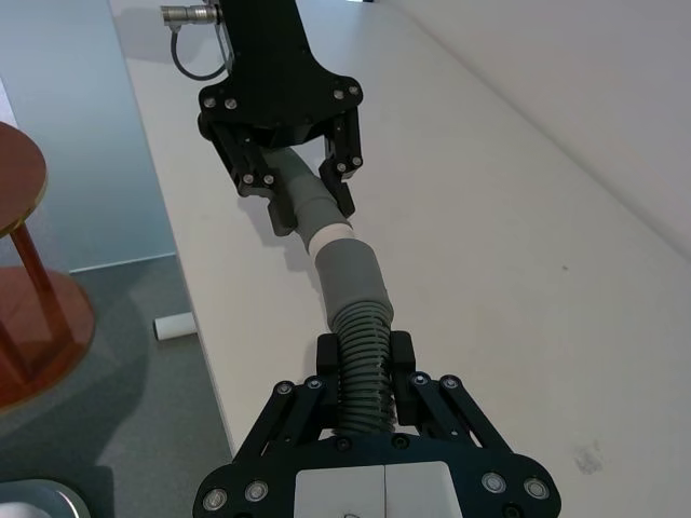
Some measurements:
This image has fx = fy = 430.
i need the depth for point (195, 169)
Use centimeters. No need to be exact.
about 38 centimeters
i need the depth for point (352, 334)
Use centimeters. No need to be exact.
about 16 centimeters
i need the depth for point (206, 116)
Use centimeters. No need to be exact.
about 20 centimeters
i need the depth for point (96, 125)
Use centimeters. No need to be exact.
about 93 centimeters
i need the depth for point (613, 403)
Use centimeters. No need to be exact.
about 30 centimeters
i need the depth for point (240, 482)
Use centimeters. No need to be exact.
about 10 centimeters
